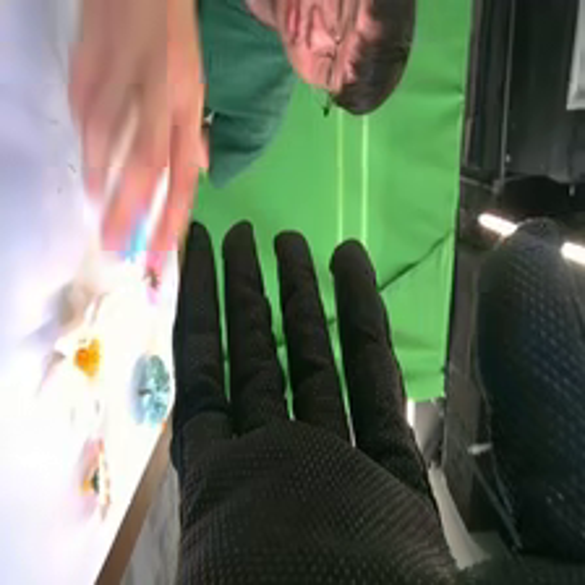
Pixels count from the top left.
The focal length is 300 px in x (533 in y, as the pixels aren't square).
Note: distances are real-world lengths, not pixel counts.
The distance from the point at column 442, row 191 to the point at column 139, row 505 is 1.47 m.
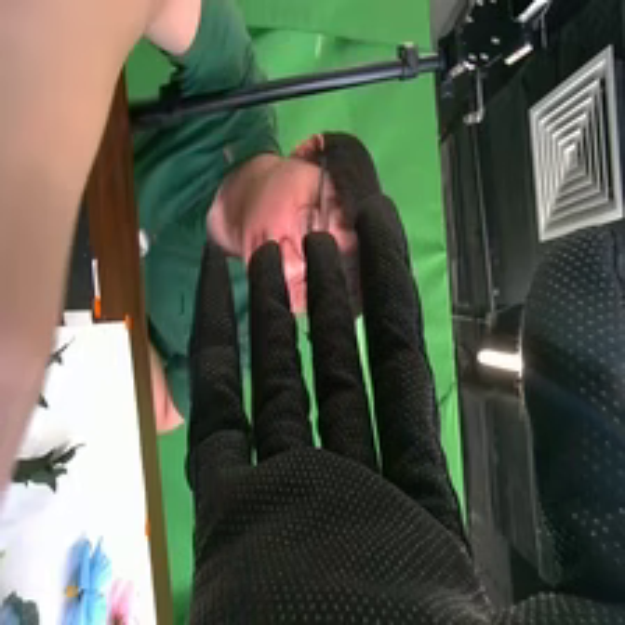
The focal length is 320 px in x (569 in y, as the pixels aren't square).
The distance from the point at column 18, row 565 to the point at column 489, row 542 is 3.36 m.
